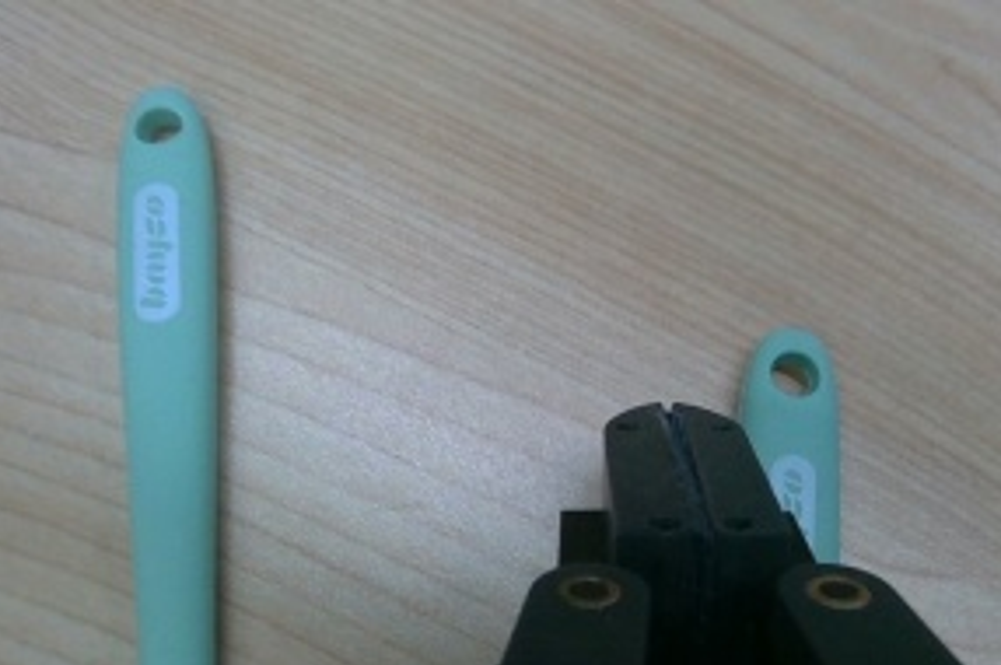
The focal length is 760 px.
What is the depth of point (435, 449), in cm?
12.2
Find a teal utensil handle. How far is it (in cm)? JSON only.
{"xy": [166, 176], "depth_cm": 12.3}
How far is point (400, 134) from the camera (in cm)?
13.7
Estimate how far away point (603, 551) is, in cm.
8.4
